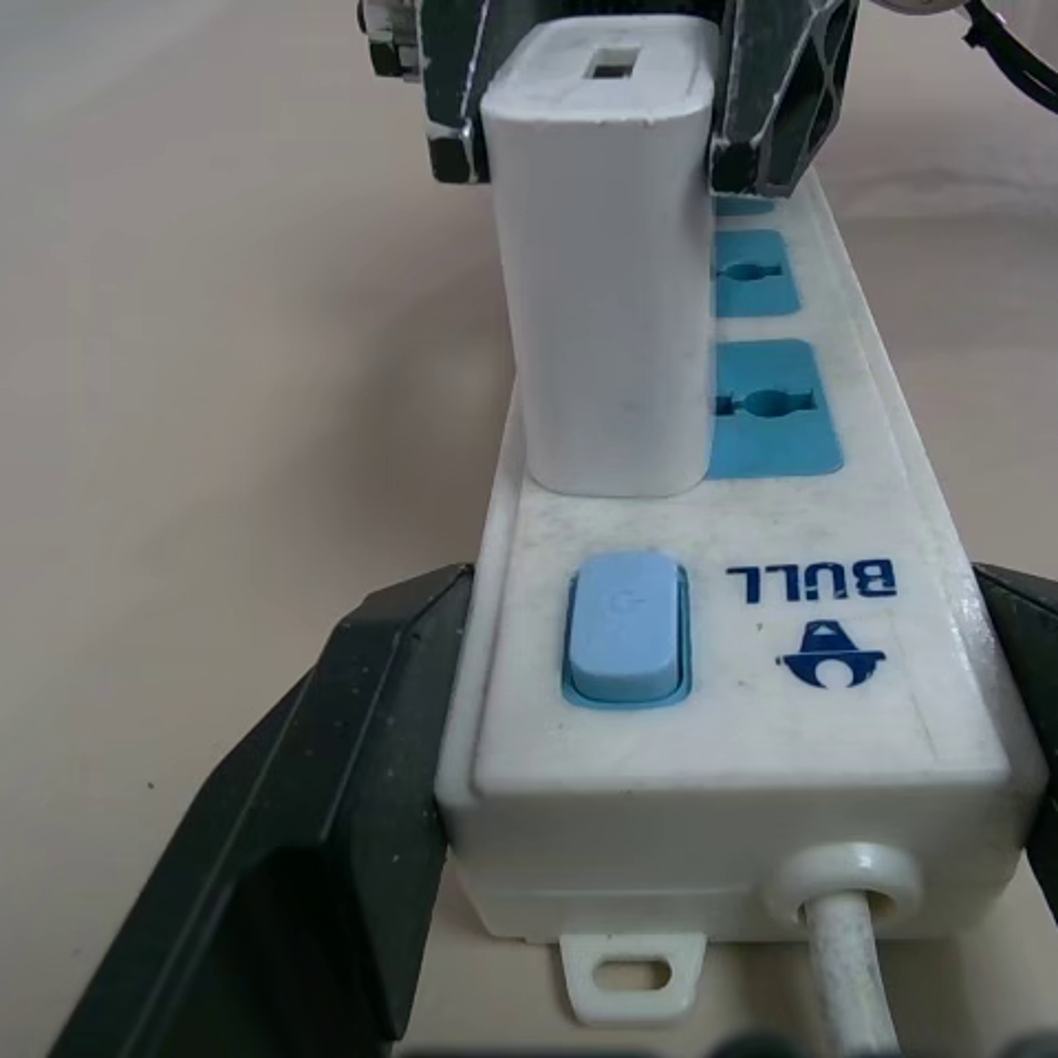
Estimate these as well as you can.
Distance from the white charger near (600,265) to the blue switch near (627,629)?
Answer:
about 3.6 centimeters
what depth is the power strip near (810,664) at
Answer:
about 8.8 centimeters
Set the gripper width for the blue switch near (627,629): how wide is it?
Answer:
about 1.2 centimeters
